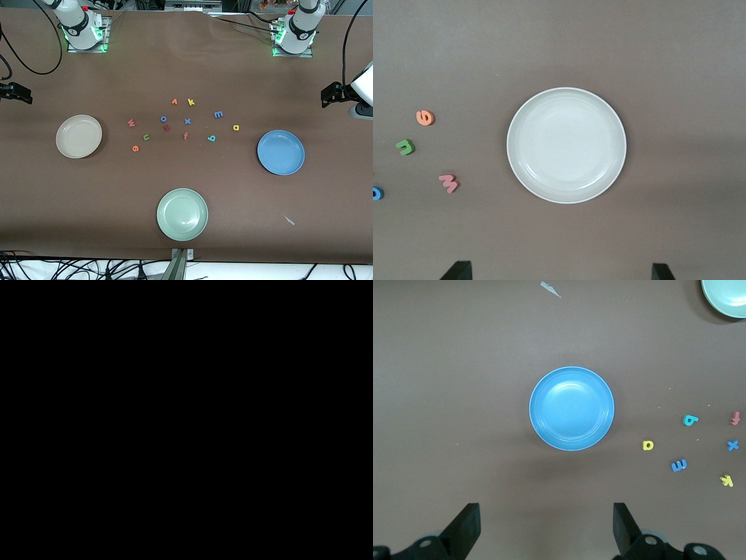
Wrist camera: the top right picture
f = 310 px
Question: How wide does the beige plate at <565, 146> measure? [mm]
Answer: roughly 199mm

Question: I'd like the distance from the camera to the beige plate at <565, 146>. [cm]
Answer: It's roughly 52.8cm from the lens.

